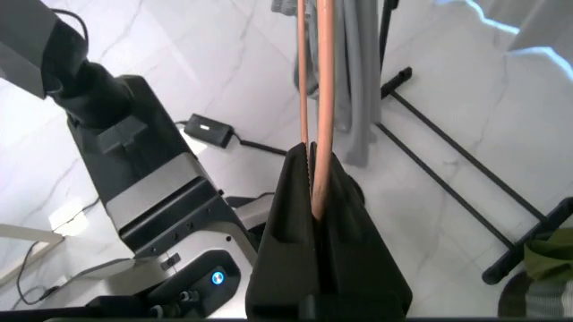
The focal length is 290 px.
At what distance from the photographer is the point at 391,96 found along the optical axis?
1202 mm

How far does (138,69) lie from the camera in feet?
4.866

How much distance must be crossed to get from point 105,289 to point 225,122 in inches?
40.07

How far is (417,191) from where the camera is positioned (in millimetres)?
1046

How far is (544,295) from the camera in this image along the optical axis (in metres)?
0.658

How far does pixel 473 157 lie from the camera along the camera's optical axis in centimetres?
104.5

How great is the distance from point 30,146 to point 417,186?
1.798 m

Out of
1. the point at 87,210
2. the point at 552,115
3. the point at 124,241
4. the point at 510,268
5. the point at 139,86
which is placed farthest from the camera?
the point at 87,210

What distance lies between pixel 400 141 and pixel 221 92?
0.821 meters

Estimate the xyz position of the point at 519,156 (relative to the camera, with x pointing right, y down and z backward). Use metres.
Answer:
(0.849, -0.017, -1.023)

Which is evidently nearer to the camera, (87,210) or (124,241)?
(124,241)

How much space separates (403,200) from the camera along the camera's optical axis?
3.431 ft

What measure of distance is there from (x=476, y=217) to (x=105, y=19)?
82.72 inches

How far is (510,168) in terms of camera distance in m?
1.015

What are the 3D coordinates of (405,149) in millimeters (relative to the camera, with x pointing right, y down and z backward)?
(466, -46, -1106)

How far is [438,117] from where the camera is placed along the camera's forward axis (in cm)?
113.4

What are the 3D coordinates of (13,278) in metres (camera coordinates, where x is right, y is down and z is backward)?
(-1.122, 0.487, -1.187)

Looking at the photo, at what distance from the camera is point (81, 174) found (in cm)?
131.6

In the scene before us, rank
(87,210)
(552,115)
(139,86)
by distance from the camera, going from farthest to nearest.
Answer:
(87,210) > (552,115) > (139,86)

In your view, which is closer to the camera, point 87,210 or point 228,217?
point 228,217

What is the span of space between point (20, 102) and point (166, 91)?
0.861 metres

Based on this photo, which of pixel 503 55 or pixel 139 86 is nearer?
pixel 139 86

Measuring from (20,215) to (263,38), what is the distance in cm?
139.9
